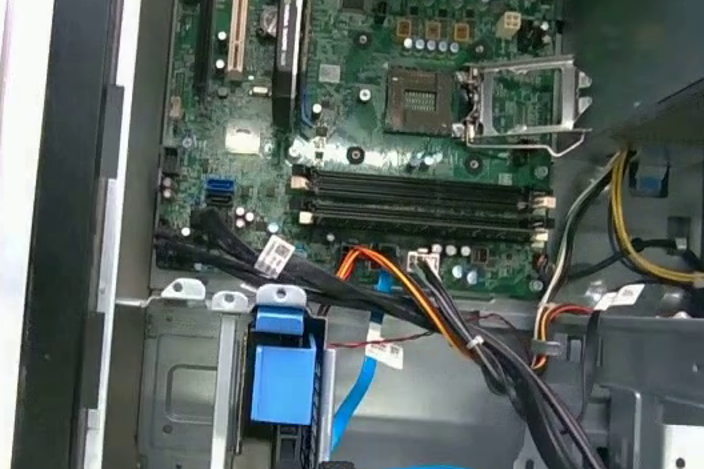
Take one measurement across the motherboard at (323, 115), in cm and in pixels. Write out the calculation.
Real size ≈ 23.9 cm
Edges: (167, 106), (564, 129)
Size in the image = sqrt((564 - 167)^2 + (129 - 106)^2) = 398 px
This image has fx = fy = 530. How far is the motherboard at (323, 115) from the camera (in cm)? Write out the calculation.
Depth = focal length * real size / size in the image = 530 * 23.9 / 398 = 31.8 cm
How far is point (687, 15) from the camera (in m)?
0.238
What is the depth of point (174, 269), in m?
0.328
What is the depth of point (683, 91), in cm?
24.0
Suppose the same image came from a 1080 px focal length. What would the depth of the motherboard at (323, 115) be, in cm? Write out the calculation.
Depth = focal length * real size / size in the image = 1080 * 23.9 / 398 = 64.9 cm
